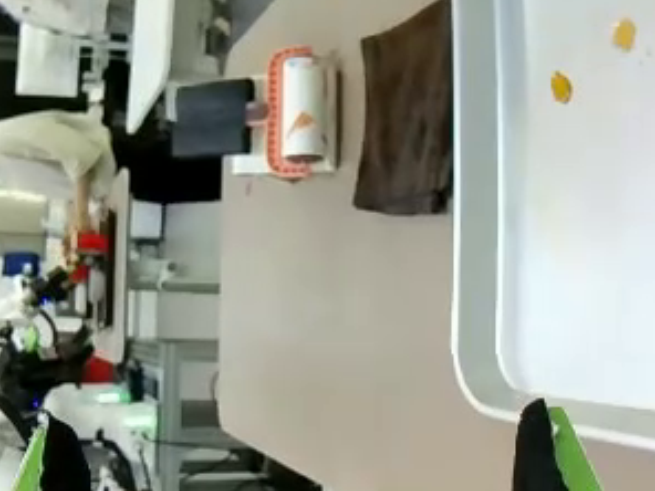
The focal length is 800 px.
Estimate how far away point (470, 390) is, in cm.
49.2
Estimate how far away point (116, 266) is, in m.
2.525
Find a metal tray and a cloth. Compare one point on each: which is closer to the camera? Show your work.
Metal tray: at (653, 204), depth ≈ 38.9 cm
Cloth: at (408, 142), depth ≈ 65.5 cm
Comparison: 38.9 < 65.5
Answer: metal tray
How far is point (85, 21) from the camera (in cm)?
498.8
